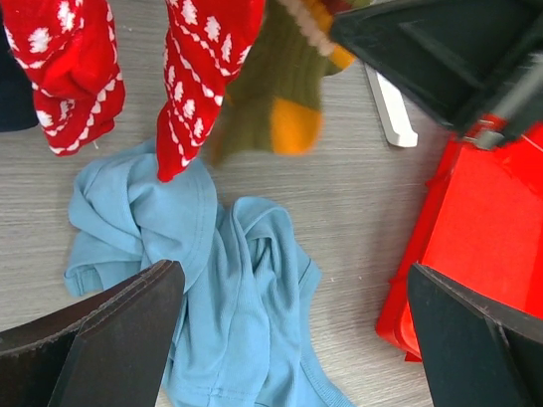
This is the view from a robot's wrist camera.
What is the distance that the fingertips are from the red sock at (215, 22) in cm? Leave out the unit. 11.7
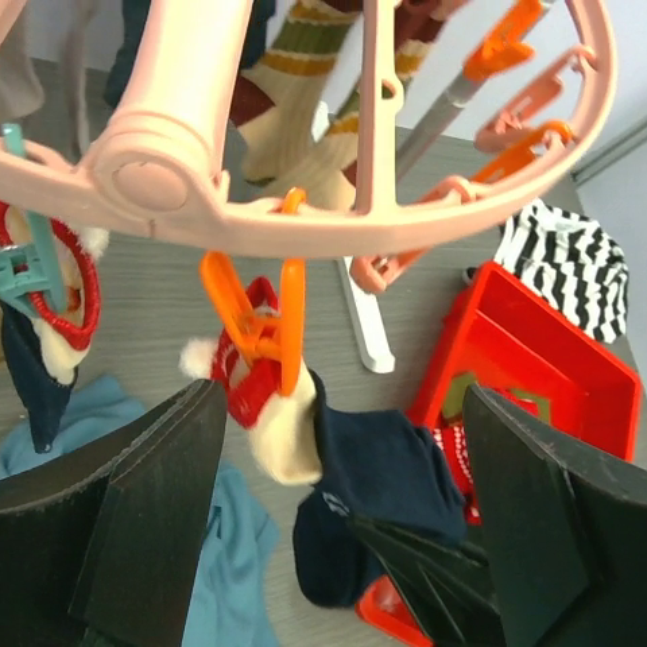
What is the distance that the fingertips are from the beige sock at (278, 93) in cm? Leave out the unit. 36.0
